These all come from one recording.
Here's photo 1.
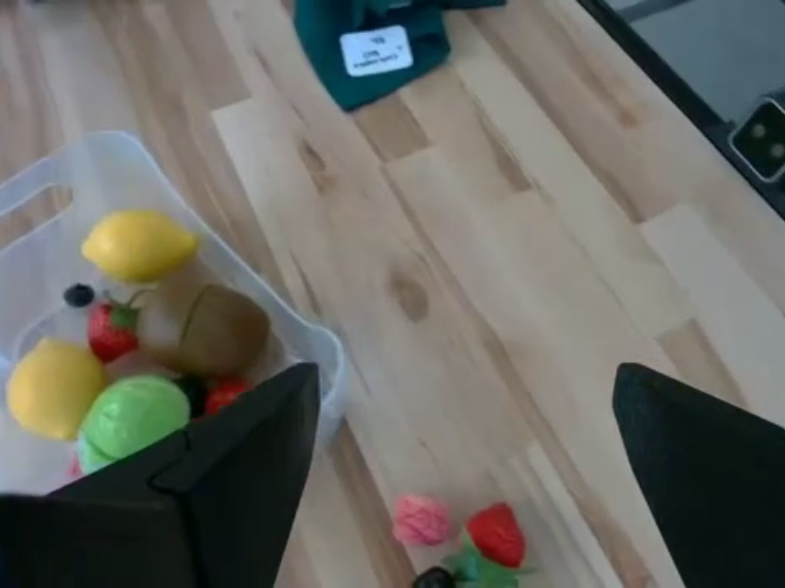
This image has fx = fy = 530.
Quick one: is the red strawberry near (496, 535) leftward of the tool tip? nope
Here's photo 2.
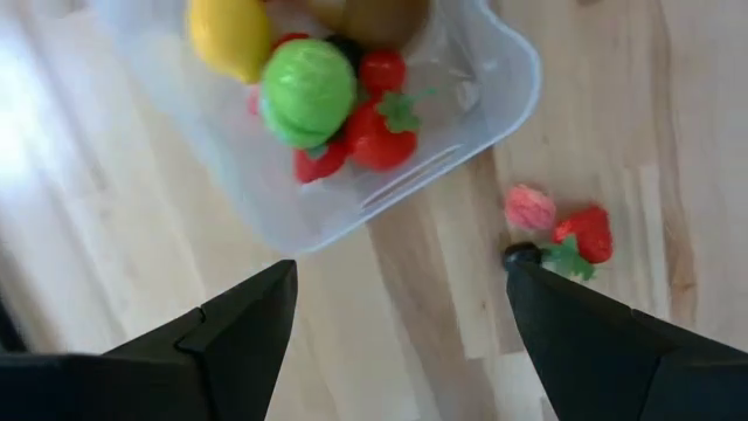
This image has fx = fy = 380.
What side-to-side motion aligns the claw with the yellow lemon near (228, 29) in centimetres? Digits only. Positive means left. +8.5
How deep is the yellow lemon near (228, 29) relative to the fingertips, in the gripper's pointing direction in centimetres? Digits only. 11.2
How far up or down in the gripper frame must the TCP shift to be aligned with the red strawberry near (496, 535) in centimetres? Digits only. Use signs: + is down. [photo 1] +12.6
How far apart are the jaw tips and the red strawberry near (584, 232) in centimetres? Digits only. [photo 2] 14.1
